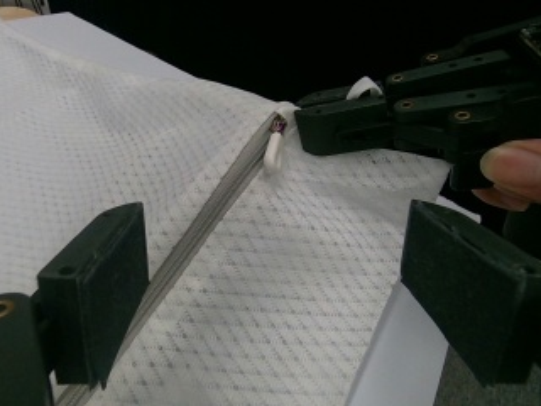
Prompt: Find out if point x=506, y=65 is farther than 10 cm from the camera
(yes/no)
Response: Yes.

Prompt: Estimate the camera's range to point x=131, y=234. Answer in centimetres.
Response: Somewhere near 8.0 cm.

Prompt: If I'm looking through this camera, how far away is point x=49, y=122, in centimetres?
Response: Point x=49, y=122 sits about 26.3 cm away.

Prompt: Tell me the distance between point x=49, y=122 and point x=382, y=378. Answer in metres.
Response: About 0.277 m apart.

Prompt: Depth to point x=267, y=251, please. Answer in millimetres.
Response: Close to 186 mm.

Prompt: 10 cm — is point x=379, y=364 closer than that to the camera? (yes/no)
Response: No.

